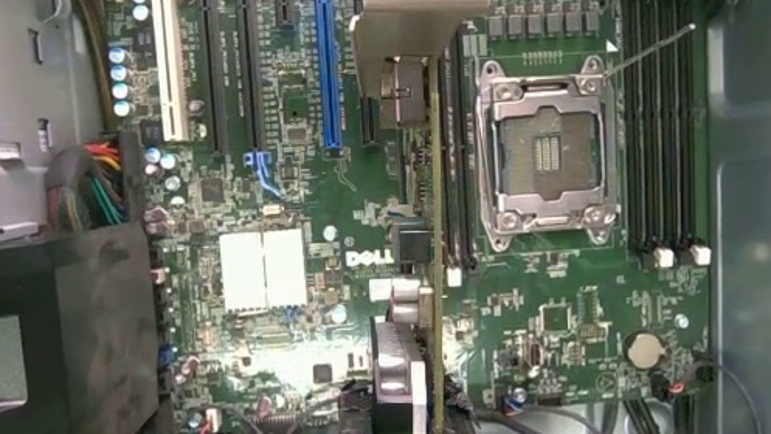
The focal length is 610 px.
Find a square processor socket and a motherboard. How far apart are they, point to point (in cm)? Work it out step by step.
Square processor socket: pixel (546, 158), depth ≈ 33.1 cm
Motherboard: pixel (287, 216), depth ≈ 32.9 cm
Offset in the image plane ≈ 14.4 cm
Depth offset = 33.1 − 32.9 = 0.2 cm
Distance = √(offset in the image plane² + depth offset²) = √(14.4² + 0.2²) = 14.4 cm
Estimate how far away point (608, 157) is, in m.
0.33
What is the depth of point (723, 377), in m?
0.34
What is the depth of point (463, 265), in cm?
33.5
